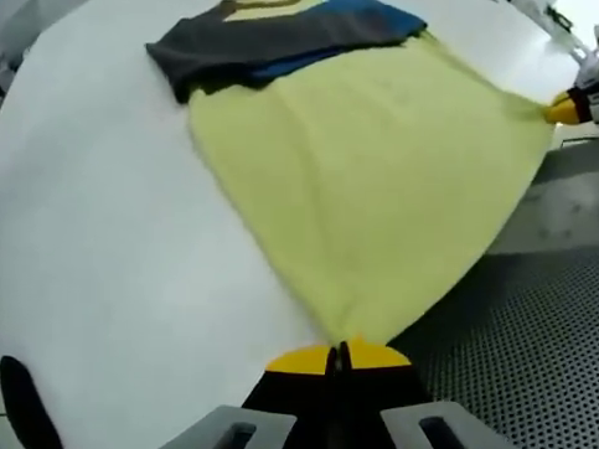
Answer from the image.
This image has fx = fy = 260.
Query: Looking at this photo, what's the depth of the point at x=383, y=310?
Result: Around 13.6 centimetres.
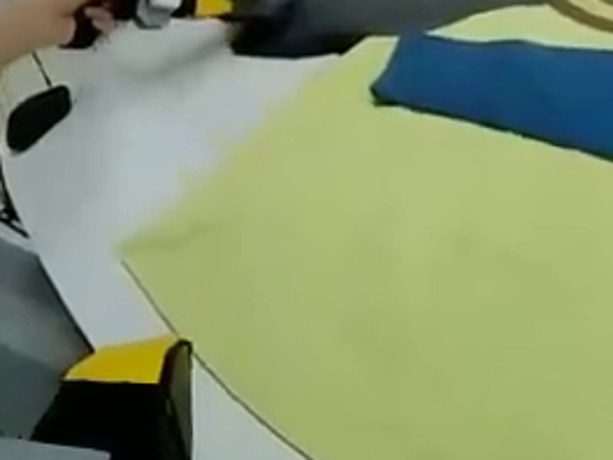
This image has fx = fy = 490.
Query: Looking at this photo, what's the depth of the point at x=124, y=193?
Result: Around 38.4 centimetres.
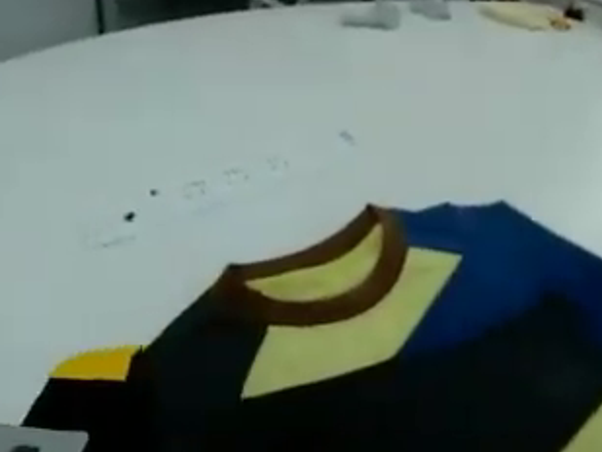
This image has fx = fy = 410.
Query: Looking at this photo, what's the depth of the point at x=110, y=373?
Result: Around 9.4 centimetres.
